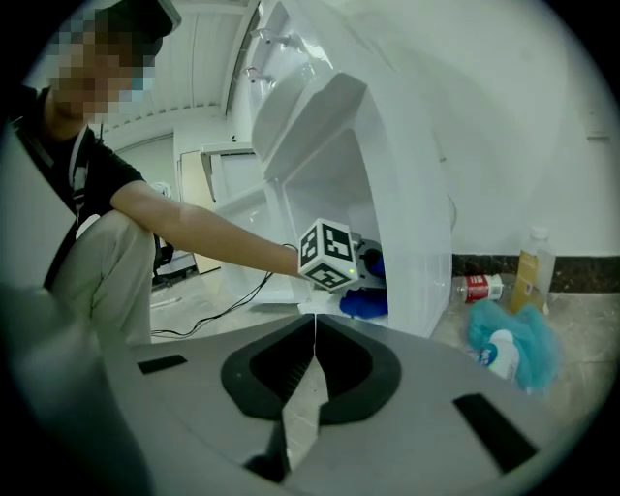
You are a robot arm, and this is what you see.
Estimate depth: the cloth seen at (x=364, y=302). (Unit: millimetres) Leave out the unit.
257
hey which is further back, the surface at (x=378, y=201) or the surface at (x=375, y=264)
surface at (x=375, y=264)
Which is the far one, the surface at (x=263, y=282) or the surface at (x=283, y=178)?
surface at (x=263, y=282)
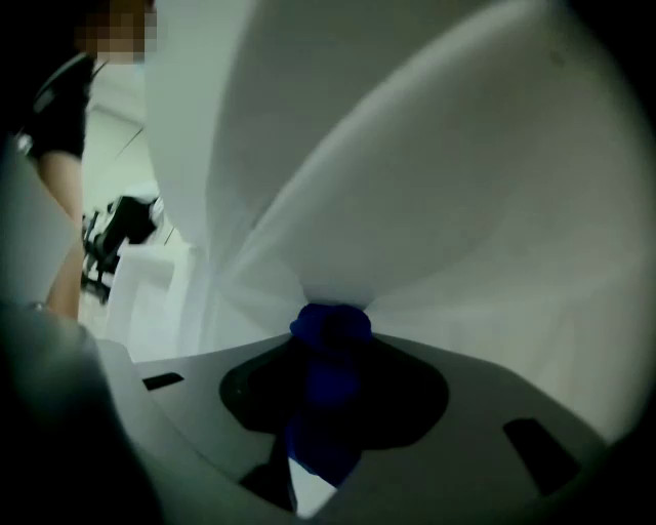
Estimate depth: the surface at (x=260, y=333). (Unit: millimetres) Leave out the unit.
107
